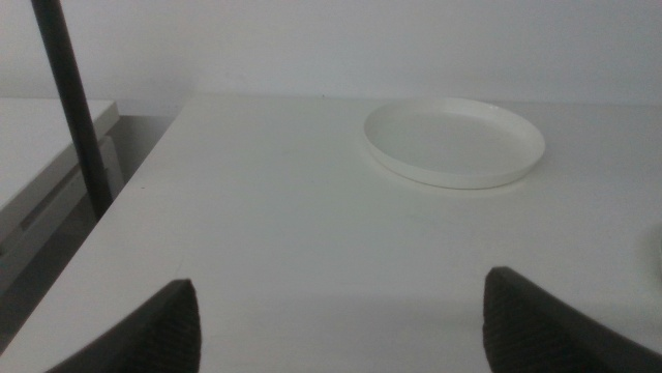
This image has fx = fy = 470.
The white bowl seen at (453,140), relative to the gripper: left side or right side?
Right.
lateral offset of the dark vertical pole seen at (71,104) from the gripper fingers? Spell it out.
Left twenty-one centimetres.
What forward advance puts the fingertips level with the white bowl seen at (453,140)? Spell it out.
Forty centimetres.
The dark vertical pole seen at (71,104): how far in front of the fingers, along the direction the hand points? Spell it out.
Twenty-eight centimetres.
